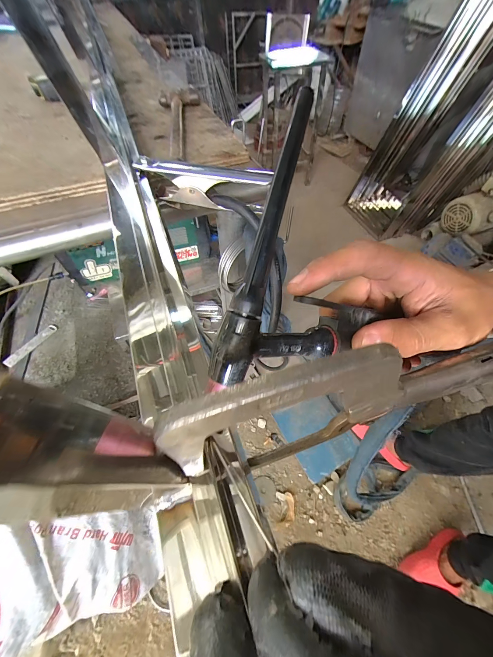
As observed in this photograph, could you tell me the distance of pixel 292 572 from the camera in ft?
0.29

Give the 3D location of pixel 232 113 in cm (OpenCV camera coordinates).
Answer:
(-11.9, -185.8, 229.0)

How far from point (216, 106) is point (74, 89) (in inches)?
95.00

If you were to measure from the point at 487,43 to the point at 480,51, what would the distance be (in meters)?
0.03

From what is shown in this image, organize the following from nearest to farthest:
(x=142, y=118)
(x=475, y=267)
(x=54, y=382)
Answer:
(x=142, y=118), (x=54, y=382), (x=475, y=267)

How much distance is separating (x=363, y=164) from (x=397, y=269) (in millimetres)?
2364

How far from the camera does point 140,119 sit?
50.2 centimetres

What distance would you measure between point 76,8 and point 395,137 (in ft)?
5.33

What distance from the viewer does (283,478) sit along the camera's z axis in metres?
0.91

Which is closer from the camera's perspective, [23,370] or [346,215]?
[23,370]

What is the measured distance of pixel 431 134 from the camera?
156.4 cm

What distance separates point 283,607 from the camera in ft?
0.28

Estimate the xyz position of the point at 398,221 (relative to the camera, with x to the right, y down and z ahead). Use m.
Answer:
(0.834, -0.588, 1.457)

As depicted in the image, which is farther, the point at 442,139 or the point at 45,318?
the point at 442,139

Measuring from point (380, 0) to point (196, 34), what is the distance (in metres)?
1.20

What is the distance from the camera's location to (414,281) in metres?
0.16

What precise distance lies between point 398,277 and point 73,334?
46.80 inches

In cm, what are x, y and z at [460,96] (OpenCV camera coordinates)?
(115.7, -125.4, 143.5)

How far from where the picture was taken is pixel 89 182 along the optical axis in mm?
373

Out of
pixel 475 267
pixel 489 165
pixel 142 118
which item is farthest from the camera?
pixel 489 165

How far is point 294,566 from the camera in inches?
3.51

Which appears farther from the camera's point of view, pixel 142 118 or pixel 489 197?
pixel 489 197

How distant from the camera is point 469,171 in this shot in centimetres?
129.5
